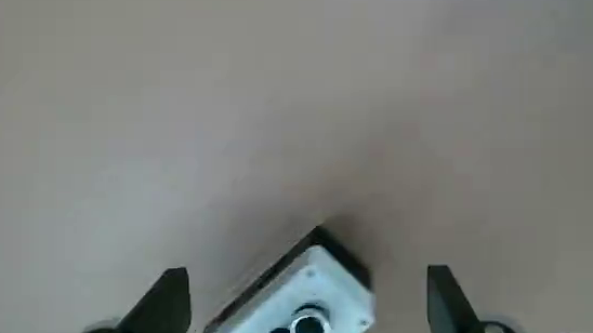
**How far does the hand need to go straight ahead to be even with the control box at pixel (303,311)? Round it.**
14 cm

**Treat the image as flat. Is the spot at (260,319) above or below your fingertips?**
Below

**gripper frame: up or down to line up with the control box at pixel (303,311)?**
Down

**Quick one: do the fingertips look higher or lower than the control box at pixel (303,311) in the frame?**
Higher

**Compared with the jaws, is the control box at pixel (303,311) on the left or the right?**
Left

